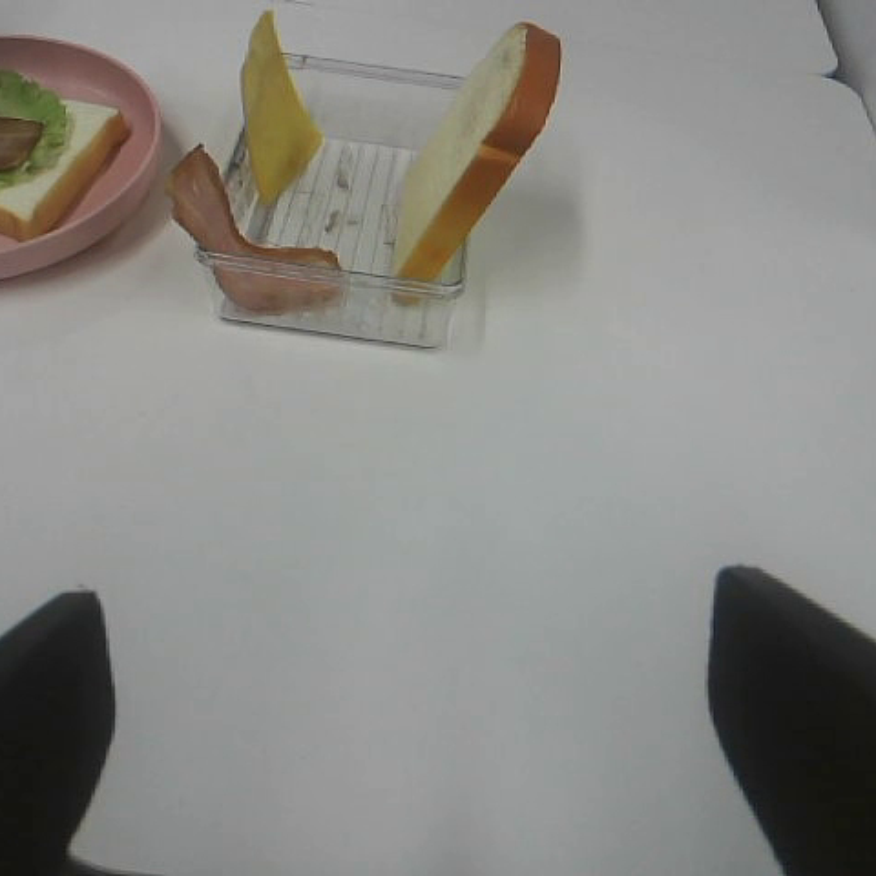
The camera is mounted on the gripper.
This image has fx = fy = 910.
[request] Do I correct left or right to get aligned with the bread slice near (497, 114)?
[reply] Right.
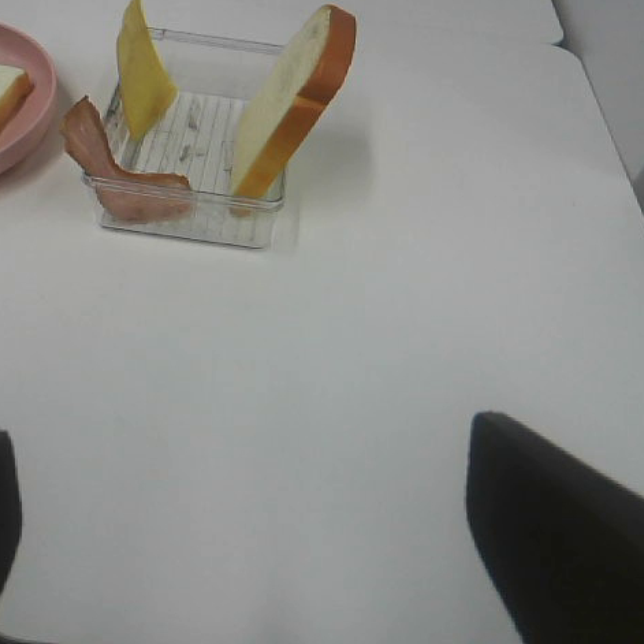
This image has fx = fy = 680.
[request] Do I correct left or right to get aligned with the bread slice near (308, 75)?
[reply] Right.
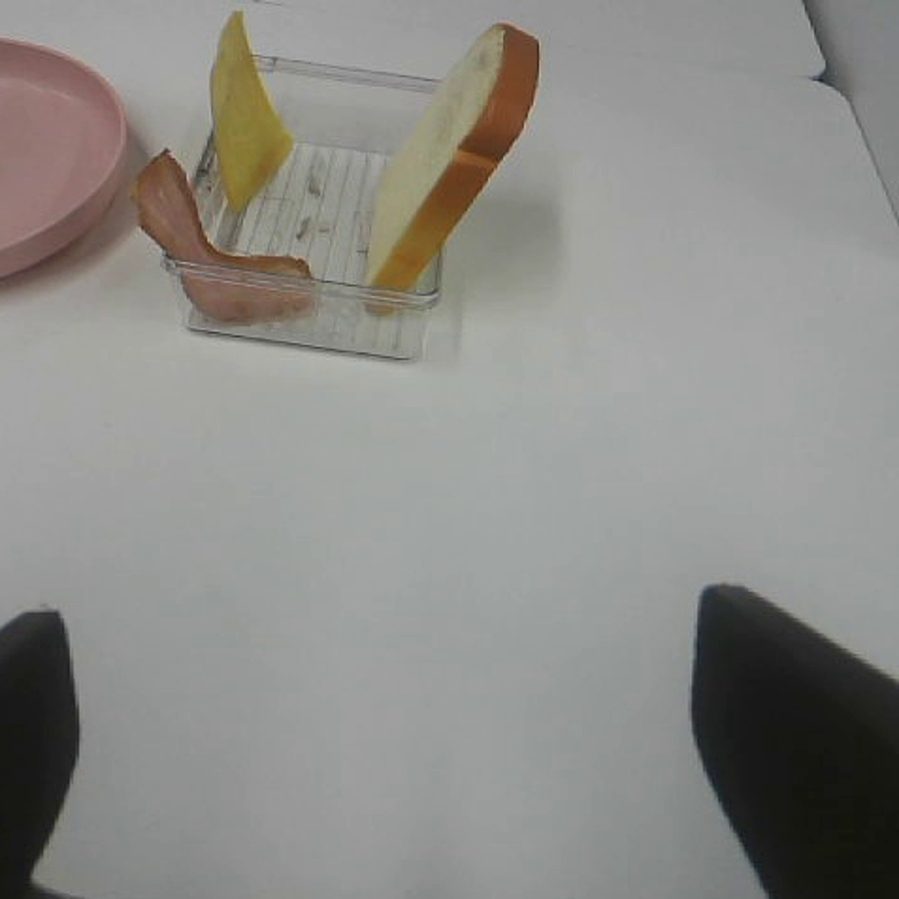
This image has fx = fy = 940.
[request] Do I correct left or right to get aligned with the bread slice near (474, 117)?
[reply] Right.
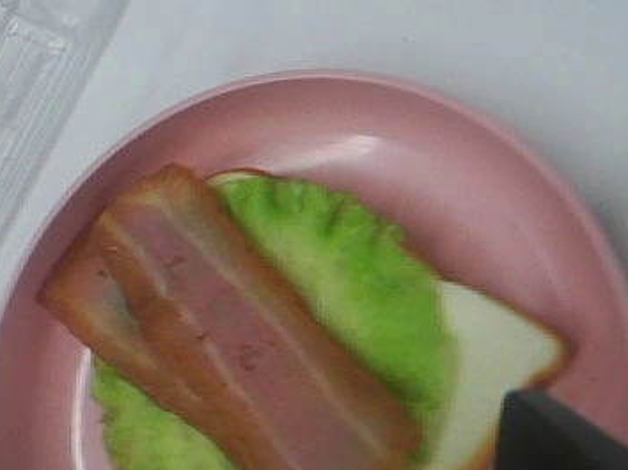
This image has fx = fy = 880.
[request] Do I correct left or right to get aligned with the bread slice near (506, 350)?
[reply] Right.
